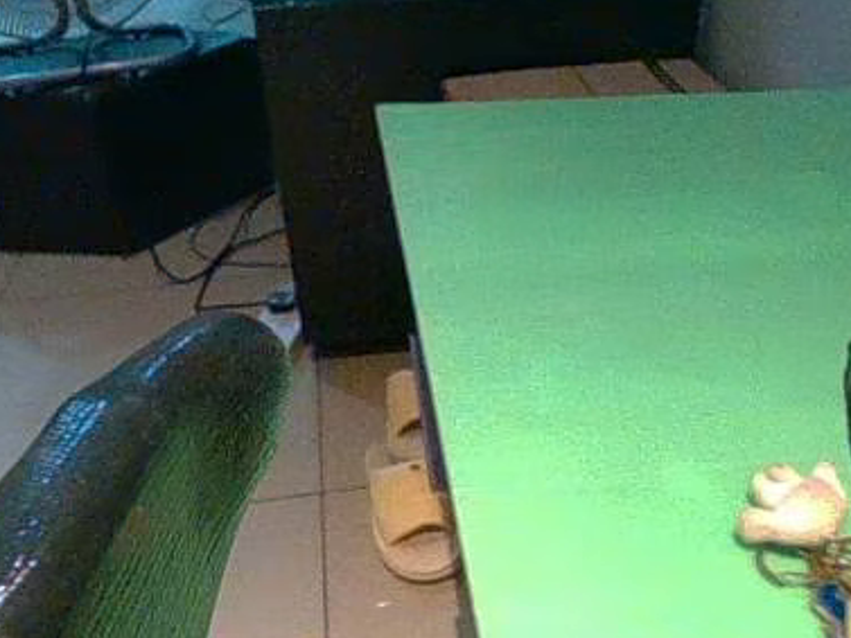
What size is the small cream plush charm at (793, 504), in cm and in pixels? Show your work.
Physical size ≈ 3.6 cm
Edge pixels: (755, 504), (847, 504)
Size in the image = 847 − 755 = 92 px
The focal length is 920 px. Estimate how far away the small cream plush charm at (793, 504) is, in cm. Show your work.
Depth = focal length × physical size / size in the image = 920 × 3.6 / 92 = 36.0 cm
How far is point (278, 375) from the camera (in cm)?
10.2
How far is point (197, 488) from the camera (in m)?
0.082
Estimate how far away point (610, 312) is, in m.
0.517
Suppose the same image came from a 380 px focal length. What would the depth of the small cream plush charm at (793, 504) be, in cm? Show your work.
Depth = focal length × physical size / size in the image = 380 × 3.6 / 92 = 14.9 cm
